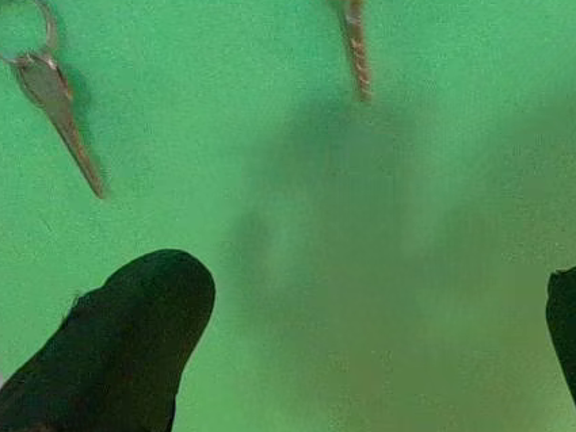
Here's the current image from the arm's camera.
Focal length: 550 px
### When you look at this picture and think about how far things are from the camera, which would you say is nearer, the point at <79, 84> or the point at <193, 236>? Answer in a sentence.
The point at <79, 84> and the point at <193, 236> differ in depth, and the closer of them is the point at <79, 84>.

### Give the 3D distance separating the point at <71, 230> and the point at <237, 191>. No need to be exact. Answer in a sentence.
The point at <71, 230> and the point at <237, 191> sit about 68 millimetres from each other.

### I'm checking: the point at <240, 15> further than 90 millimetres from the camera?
yes

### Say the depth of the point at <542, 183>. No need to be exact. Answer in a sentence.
The camera is separated from the point at <542, 183> by 201 millimetres.

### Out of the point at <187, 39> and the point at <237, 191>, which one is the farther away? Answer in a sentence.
Between the point at <187, 39> and the point at <237, 191>, the greater distance from the camera belongs to the point at <237, 191>.

